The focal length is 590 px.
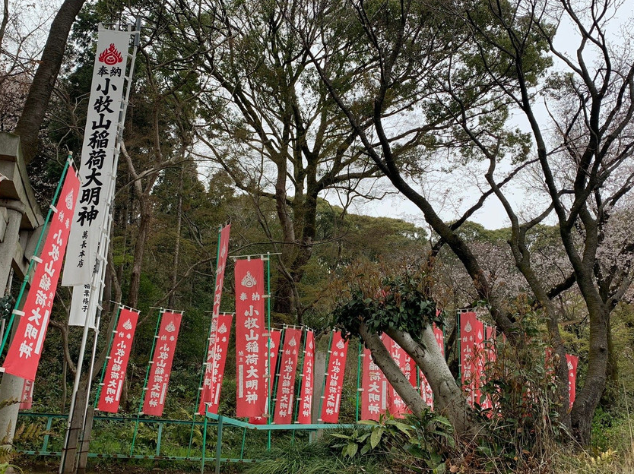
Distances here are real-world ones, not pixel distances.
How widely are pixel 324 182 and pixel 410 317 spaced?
8.24 meters

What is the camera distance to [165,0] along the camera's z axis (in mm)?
11979

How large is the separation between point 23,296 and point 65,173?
133 centimetres

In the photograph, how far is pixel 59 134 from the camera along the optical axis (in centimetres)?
1577

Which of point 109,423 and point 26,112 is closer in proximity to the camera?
point 26,112

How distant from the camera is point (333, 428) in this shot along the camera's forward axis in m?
7.54

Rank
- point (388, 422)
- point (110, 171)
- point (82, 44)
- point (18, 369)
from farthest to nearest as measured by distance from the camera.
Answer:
point (82, 44), point (110, 171), point (388, 422), point (18, 369)

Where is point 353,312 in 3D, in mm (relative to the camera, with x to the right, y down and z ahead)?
(395, 824, 6507)

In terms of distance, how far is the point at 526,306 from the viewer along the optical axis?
230 inches

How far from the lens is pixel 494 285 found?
1102 cm

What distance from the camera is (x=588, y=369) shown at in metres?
7.72

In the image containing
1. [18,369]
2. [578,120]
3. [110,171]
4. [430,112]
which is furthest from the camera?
[430,112]

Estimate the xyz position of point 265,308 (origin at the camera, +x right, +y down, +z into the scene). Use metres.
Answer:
(-0.80, 1.13, 9.39)

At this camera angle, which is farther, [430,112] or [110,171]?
[430,112]

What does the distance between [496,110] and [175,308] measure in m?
11.2

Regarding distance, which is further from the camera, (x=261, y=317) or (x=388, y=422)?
(x=261, y=317)

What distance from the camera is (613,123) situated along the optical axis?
31.3 feet

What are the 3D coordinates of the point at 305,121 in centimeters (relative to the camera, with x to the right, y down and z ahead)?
(-26, -269, 1377)

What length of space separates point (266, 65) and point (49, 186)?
7074 millimetres

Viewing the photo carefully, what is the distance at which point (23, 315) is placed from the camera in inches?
204

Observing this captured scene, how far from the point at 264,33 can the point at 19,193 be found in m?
8.17

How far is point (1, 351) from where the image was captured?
17.2 ft

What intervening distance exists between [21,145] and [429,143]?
33.1ft
